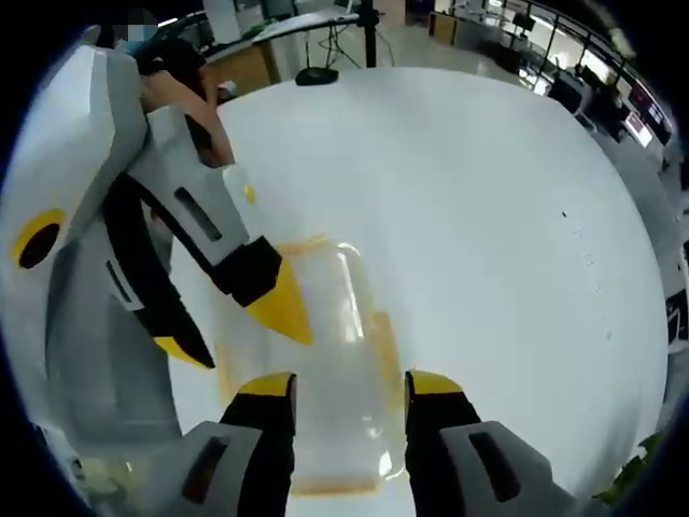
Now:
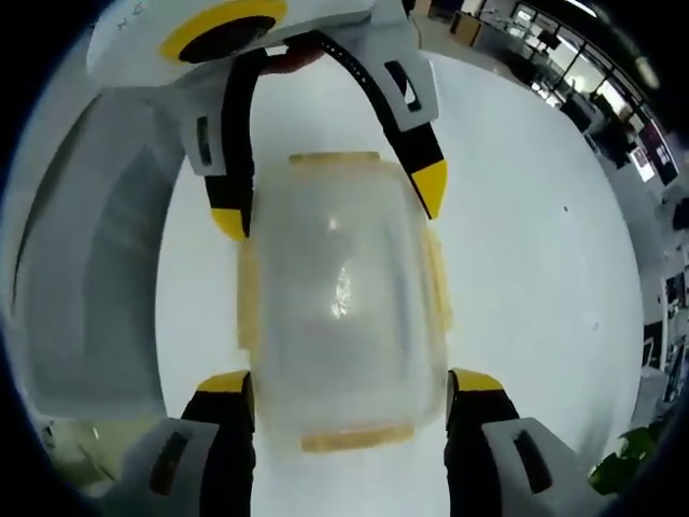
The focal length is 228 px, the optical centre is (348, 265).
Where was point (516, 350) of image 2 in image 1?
[505, 390]
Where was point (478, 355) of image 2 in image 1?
hidden
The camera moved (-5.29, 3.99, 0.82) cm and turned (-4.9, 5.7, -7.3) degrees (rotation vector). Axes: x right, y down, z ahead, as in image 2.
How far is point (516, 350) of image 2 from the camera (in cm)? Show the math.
Match in image 1: (505, 390)
Lens distortion: too large to triangulate
Estimated depth ~ 18.2 cm
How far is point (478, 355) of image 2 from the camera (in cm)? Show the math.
Match in image 1: hidden, so can't triangulate
Estimated depth ~ 17.9 cm
